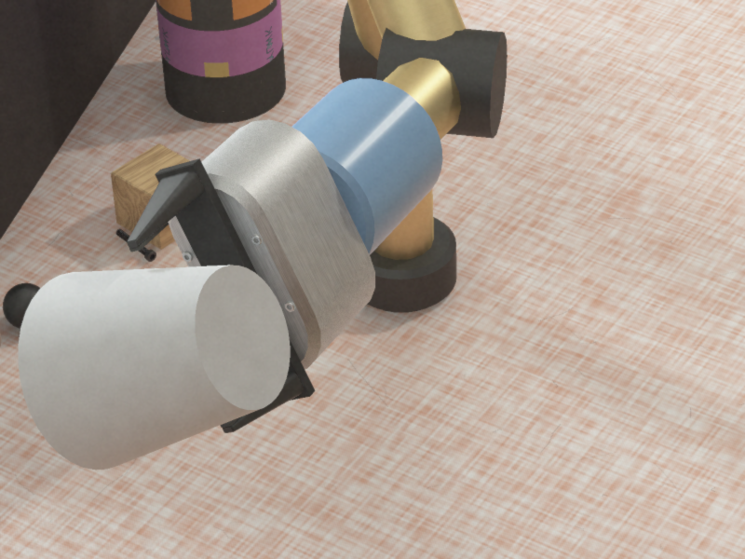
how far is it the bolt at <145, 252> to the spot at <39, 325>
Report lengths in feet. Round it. Around 2 feet.
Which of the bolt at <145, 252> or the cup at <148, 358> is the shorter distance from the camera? The cup is nearer.
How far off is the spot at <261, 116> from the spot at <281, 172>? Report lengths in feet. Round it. It's about 2 feet.
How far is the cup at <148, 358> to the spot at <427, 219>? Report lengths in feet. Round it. 2 feet
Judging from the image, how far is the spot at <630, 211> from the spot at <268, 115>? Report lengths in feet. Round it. roughly 1 foot
